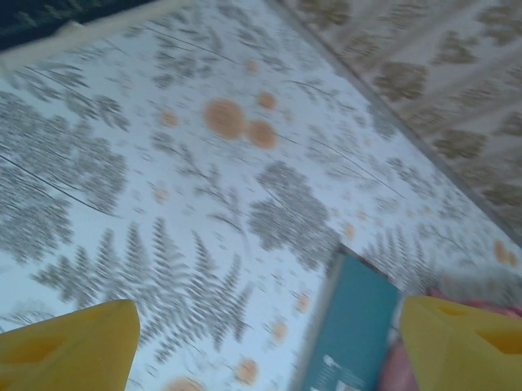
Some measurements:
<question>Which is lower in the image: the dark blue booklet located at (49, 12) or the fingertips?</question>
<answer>The fingertips</answer>
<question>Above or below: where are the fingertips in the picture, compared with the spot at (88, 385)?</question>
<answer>Above</answer>
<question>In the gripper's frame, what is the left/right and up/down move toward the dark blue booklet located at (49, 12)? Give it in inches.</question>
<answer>Left 6.0 in, up 3.6 in</answer>
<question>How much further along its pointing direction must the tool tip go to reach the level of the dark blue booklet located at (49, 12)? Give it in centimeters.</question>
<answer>18.6 cm</answer>
